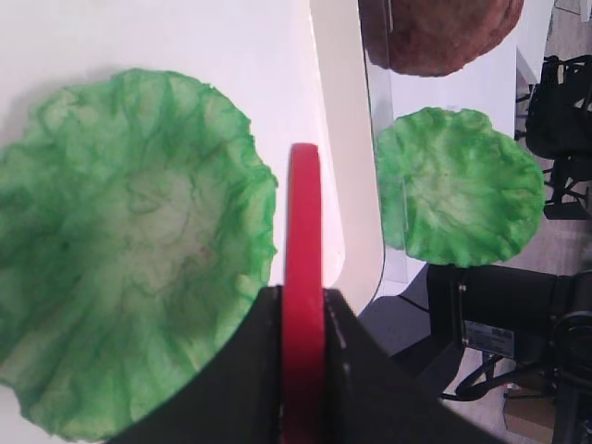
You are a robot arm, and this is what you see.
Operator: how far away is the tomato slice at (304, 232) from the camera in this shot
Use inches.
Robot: 3.8 inches.
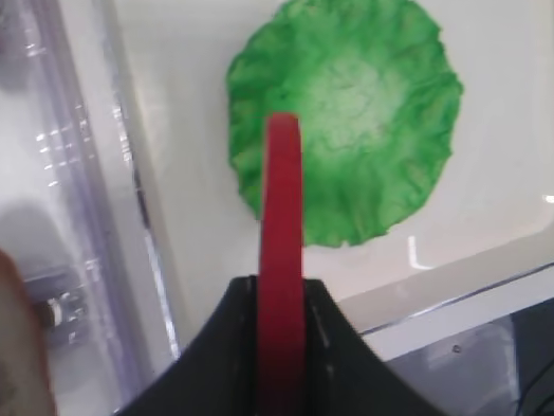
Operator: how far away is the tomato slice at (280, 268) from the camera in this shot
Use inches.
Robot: 3.6 inches.
